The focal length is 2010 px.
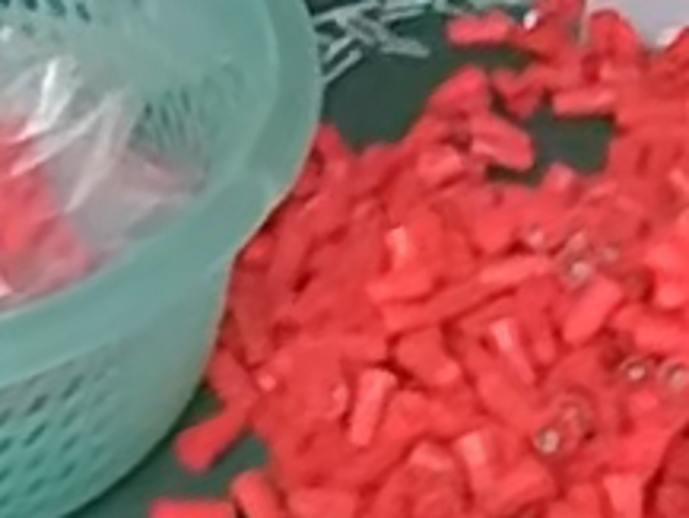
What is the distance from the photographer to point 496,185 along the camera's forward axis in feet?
2.201

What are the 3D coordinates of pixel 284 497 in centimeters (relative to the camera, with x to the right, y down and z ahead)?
(-1.7, 6.6, 55.9)

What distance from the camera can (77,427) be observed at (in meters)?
0.529

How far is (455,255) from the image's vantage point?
0.618 metres

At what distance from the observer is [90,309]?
474 millimetres

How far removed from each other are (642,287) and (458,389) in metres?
0.068

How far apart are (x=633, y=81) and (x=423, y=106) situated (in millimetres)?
75

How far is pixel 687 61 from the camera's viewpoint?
72.2 cm

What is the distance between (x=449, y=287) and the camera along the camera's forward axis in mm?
607

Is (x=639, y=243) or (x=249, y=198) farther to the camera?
(x=639, y=243)

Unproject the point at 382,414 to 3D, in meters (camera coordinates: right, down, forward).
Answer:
(0.010, 0.043, 0.556)

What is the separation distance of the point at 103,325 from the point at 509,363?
148 mm

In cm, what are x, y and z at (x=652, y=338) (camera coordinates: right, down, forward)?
(8.6, 2.2, 57.3)

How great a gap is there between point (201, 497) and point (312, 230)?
0.107 m

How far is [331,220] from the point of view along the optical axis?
0.634 meters

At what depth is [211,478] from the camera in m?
0.574

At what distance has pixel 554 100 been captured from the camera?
72.2cm

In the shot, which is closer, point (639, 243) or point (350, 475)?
point (350, 475)

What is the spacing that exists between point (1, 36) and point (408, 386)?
8.71 inches

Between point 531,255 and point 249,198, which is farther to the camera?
point 531,255

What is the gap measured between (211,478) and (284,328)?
0.056 meters
